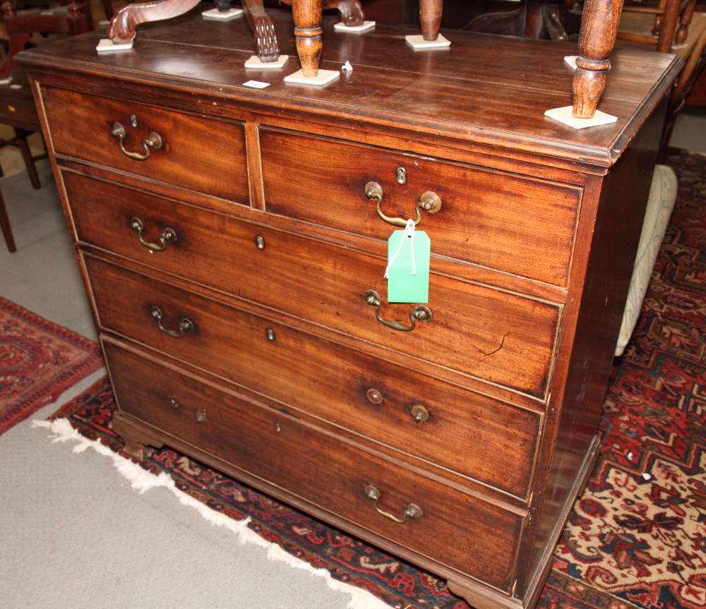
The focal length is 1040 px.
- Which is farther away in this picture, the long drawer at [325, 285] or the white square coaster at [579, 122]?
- the long drawer
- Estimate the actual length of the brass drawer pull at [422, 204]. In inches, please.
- 4.4 in
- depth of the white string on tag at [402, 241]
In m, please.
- 1.582 m
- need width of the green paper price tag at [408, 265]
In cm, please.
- 6.3 cm
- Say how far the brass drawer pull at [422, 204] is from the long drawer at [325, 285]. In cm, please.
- 27.5 cm
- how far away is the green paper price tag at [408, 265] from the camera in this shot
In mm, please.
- 1595 mm
